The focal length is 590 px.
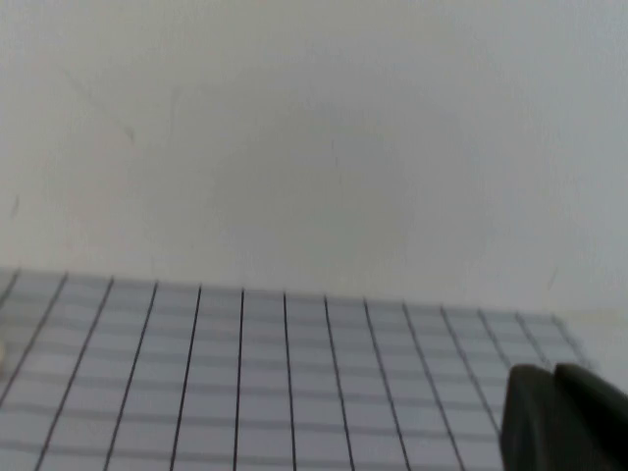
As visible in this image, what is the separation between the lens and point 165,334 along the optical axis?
1.883 feet

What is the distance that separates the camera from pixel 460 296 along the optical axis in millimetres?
706

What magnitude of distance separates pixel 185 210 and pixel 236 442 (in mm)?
235

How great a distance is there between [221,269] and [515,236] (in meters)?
0.328

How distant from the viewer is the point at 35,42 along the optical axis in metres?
0.494

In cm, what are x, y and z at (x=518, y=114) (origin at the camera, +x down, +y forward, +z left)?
(-13.0, 58.3, -20.1)

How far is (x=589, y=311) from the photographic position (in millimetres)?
745

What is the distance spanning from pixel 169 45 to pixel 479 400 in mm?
432

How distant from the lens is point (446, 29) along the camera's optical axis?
1.741 feet

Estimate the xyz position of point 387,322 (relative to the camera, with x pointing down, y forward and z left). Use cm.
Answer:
(8.2, 65.8, -8.3)

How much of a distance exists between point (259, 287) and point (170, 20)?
11.44 inches

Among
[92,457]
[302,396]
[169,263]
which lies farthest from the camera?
[169,263]

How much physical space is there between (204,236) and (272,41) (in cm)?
20.9

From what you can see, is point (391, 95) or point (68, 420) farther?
point (391, 95)

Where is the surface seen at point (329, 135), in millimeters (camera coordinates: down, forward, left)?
(-108, 572, -16)

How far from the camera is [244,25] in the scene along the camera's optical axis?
508mm

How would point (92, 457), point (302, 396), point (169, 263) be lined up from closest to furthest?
point (92, 457) < point (302, 396) < point (169, 263)

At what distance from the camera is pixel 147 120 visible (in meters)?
0.541

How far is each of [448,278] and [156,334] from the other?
33.1cm

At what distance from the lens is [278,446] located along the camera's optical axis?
0.483 metres

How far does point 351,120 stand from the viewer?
1.856 feet

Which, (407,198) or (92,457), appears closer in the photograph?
(92,457)

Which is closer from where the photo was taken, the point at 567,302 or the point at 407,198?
the point at 407,198
